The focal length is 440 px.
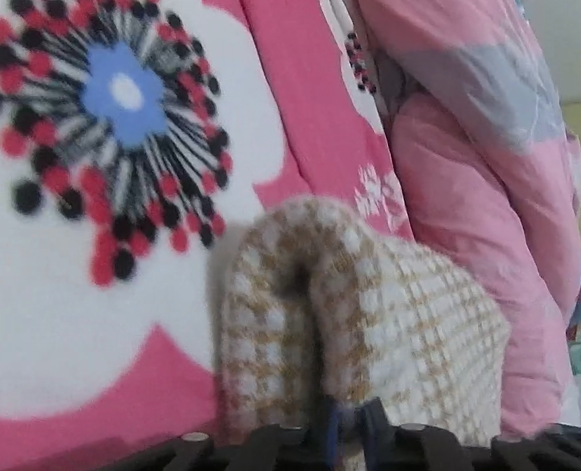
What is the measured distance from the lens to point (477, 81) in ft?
1.522

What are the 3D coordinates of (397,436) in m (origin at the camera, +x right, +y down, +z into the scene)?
(0.025, 0.047, 0.094)

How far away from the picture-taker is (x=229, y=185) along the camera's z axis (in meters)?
0.206

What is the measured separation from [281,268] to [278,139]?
0.376ft

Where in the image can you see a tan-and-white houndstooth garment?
(404, 324)

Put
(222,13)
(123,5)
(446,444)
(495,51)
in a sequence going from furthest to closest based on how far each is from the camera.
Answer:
(495,51) > (222,13) > (123,5) > (446,444)

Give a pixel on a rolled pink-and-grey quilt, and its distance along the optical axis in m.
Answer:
(463, 73), 0.468 m

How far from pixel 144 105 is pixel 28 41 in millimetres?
57

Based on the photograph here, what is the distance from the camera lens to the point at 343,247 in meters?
0.163

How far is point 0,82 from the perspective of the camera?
0.105 meters

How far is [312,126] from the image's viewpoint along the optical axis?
1.032 ft

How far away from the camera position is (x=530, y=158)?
47.8 cm

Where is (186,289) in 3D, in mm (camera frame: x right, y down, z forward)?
(-40, 20, 166)

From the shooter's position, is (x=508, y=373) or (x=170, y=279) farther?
(x=508, y=373)

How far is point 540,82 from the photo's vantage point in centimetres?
48.3

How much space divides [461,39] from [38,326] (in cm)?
51.0

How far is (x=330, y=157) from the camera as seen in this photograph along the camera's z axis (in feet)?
1.099

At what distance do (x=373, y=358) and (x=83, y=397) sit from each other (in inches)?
3.73

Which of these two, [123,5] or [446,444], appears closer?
[446,444]
